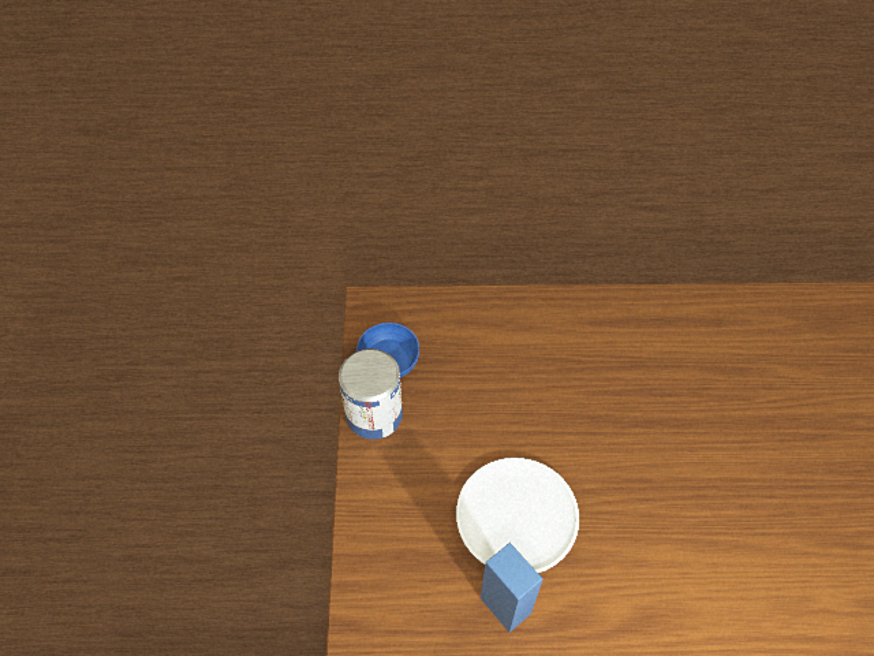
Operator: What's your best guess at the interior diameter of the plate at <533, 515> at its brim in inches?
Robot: About 5.6 in
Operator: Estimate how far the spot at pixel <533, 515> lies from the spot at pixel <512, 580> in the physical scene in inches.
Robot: About 7.1 in
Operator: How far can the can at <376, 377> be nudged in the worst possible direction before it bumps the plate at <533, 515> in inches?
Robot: About 4.6 in
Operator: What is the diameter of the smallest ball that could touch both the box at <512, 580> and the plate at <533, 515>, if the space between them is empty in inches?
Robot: About 0.2 in
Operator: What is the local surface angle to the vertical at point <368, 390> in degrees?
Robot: About 89°
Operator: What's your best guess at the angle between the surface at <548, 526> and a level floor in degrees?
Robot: About 0°
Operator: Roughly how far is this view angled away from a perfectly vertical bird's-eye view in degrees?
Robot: About 33°
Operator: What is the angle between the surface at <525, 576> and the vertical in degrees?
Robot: About 90°
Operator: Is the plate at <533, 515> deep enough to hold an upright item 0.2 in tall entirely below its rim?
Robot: Yes
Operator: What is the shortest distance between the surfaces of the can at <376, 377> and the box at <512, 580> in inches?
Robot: About 9.1 in
